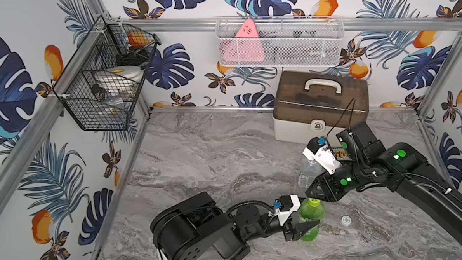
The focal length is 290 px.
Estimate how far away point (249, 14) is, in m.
0.95
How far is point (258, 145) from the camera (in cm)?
112.3
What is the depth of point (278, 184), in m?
1.02
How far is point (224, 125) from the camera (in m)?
1.19
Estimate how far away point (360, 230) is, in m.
0.91
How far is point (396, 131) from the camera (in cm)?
117.8
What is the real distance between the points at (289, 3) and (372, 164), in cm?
62.3
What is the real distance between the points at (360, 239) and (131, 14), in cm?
102.4
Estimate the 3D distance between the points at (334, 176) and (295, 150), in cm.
46.2
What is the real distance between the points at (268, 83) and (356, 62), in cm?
34.8
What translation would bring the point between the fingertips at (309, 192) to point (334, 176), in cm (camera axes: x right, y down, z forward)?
4.5, -5.3, -8.6
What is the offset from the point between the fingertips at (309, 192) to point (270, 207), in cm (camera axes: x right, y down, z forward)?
-9.8, 2.6, -4.5
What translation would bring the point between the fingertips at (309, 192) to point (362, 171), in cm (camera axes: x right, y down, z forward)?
7.8, -7.2, -17.9
